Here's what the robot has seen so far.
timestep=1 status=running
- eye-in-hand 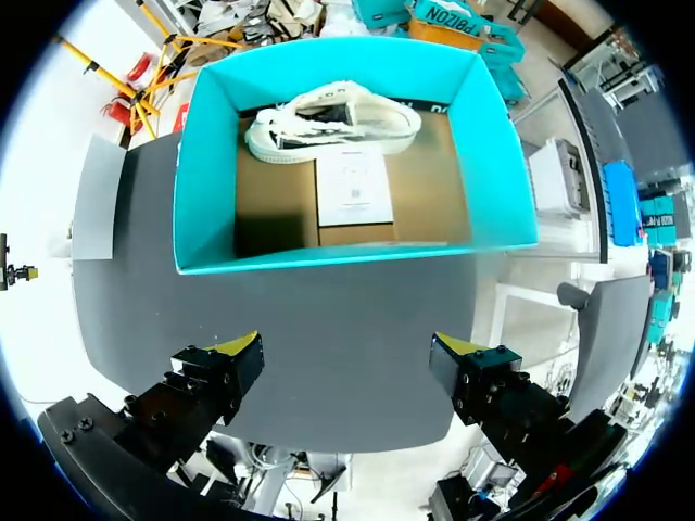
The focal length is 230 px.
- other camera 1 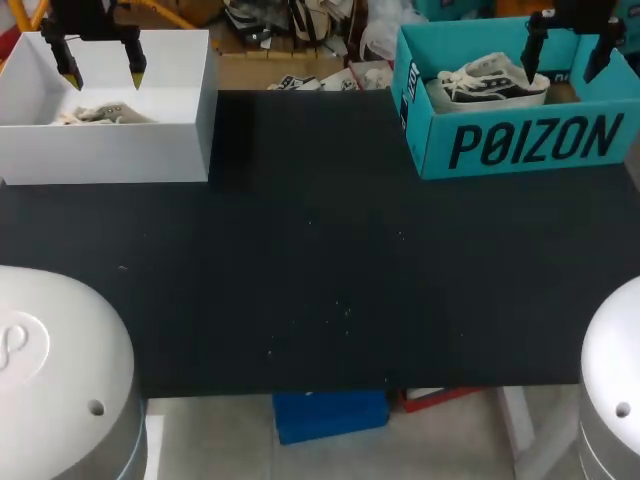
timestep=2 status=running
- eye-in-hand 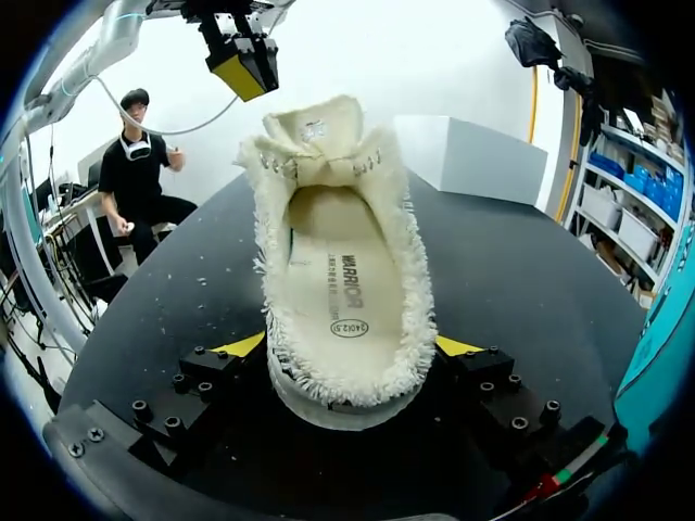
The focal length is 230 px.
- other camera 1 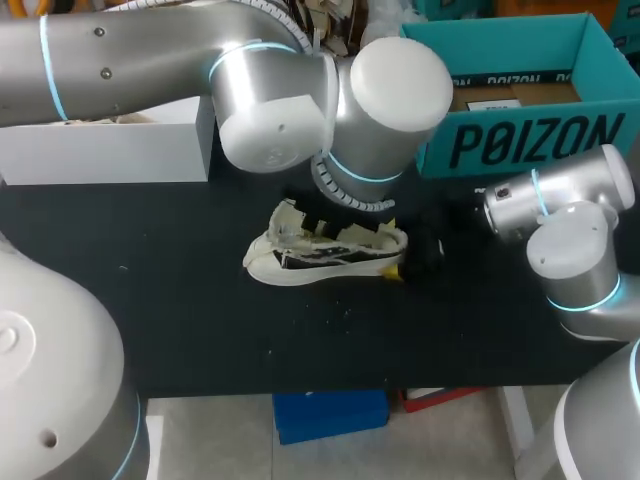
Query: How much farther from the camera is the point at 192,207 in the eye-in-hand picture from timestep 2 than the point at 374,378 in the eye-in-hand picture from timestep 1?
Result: 76.7 cm
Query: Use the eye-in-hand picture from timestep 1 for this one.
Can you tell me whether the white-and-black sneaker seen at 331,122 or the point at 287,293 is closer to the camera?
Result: The white-and-black sneaker seen at 331,122
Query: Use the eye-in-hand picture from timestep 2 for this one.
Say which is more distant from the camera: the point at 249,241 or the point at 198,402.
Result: The point at 249,241
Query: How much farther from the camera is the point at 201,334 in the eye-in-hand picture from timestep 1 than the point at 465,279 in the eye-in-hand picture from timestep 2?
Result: 17.3 cm
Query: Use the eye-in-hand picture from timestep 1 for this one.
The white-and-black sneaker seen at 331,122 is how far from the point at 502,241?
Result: 28.7 cm
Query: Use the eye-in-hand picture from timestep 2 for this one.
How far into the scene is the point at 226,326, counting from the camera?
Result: 12.4 cm
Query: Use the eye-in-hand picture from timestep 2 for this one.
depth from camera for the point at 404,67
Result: 108.5 cm
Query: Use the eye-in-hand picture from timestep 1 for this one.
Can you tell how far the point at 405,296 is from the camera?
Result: 35.2 cm
